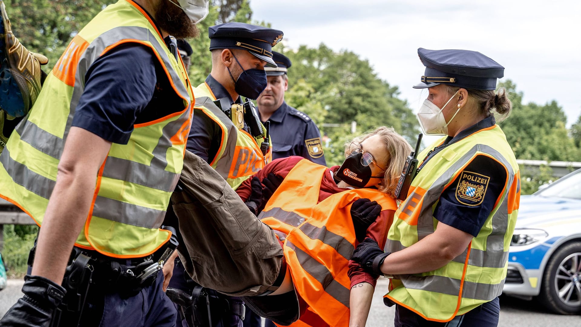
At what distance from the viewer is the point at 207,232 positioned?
2.33 metres

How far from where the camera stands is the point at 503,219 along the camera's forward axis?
7.39 ft

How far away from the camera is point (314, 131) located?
4.79m

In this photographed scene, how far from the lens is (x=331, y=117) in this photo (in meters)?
43.3

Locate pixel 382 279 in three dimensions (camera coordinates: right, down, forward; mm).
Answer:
(1236, 1566, 7004)

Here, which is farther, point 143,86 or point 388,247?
point 388,247

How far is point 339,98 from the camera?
145ft

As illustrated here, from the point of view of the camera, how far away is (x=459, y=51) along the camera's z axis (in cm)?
249

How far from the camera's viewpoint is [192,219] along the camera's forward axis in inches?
88.4

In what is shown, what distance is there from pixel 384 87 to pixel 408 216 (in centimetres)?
4726

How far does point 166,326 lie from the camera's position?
207 cm

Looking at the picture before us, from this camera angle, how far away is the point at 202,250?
2.39 m

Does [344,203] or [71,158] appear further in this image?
[344,203]

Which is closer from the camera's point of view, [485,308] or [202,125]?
[485,308]

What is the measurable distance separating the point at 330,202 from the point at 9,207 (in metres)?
4.66

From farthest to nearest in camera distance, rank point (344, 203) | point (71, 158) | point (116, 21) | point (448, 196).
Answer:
point (344, 203), point (448, 196), point (116, 21), point (71, 158)

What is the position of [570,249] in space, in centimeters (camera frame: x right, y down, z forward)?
(299, 91, 553)

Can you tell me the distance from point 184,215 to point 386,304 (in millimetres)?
1052

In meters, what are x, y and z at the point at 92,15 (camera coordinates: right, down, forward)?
(-4.52, -3.38, 11.84)

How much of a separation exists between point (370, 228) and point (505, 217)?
669 mm

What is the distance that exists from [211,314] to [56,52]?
8845mm

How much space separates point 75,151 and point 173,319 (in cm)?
99

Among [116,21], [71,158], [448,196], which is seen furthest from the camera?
[448,196]
